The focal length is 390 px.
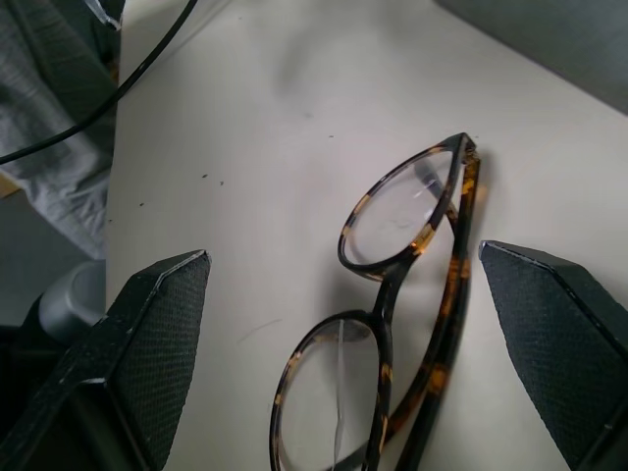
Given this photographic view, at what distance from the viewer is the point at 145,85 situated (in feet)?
0.975

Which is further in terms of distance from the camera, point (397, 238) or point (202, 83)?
point (202, 83)

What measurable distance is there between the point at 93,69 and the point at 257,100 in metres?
0.806

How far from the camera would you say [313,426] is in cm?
12.0

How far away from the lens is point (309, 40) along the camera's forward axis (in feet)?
0.801

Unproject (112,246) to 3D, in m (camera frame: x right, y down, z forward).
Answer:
(-0.105, 0.005, 0.206)

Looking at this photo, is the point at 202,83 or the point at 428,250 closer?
the point at 428,250

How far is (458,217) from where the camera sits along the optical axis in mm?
134

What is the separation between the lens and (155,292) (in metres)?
0.070

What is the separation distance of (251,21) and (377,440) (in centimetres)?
29.4

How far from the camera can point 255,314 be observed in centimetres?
15.0

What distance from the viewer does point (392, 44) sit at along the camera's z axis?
0.692 feet

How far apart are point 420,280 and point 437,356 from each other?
2.7cm

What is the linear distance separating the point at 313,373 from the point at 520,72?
15.1 centimetres

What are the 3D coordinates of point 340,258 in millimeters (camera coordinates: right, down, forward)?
(11, 8, 145)

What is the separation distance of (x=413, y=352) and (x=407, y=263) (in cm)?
2.8

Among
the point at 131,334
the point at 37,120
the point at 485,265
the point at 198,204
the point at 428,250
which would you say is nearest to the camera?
the point at 131,334

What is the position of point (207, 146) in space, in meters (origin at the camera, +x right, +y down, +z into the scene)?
(-0.059, -0.052, 0.224)

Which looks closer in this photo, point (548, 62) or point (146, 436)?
point (146, 436)

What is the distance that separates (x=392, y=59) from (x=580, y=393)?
0.601 feet

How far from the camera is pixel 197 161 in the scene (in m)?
0.220

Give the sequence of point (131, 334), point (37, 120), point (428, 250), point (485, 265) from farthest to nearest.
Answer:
point (37, 120)
point (428, 250)
point (485, 265)
point (131, 334)

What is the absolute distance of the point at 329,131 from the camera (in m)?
0.191
